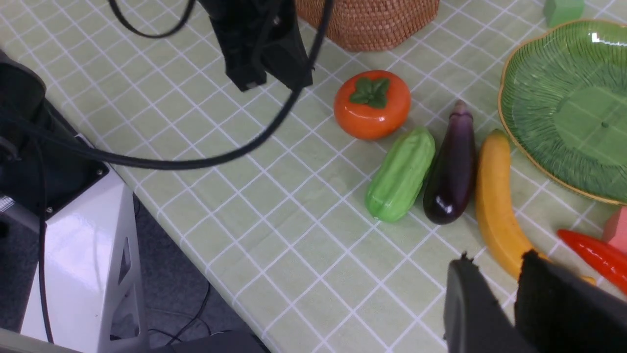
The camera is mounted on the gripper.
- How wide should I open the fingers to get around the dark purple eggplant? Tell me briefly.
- Around 4.4 cm, I'd say.
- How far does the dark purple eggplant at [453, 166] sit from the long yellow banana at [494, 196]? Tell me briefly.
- roughly 5.0 cm
